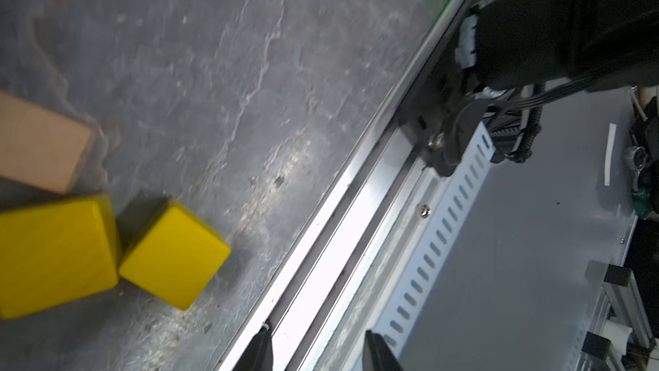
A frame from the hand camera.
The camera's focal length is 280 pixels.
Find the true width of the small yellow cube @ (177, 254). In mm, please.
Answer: Close to 30 mm.
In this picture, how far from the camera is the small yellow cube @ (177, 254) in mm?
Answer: The small yellow cube @ (177, 254) sits about 106 mm away.
